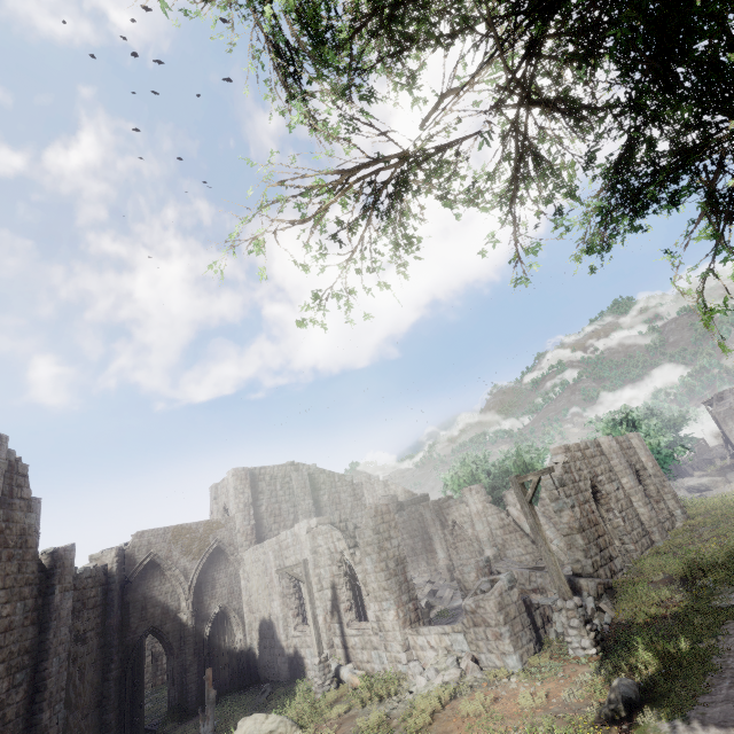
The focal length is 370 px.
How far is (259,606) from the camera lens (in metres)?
23.3

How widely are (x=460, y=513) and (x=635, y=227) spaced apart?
96.5 feet

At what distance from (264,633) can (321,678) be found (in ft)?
34.0

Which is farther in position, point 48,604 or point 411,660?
point 48,604

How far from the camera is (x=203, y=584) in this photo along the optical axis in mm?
23516

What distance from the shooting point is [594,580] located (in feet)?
44.3

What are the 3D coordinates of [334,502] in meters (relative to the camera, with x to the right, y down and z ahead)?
(-2.86, 11.87, 32.06)

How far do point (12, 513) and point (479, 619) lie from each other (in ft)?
59.5

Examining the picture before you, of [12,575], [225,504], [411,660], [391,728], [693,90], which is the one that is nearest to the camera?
[693,90]

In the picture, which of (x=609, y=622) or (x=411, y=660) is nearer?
(x=609, y=622)

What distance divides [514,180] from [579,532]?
17.1 meters

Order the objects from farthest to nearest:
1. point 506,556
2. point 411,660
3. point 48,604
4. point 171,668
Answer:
point 506,556 > point 171,668 > point 48,604 > point 411,660

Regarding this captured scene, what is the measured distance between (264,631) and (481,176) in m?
27.3

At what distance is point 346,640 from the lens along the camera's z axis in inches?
640

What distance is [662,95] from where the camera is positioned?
2.50m

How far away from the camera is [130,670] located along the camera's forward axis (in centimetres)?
1938

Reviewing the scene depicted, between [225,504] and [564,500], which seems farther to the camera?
[225,504]

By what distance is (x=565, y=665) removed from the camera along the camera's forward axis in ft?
31.6

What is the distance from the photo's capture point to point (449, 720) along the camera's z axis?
8.73m

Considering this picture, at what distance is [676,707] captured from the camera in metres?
6.57

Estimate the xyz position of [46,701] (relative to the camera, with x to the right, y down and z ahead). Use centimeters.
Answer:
(-1243, 1296, 1423)

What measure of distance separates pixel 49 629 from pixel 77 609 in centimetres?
250

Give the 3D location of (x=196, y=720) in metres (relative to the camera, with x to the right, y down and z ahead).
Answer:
(-8.18, 16.99, 17.62)
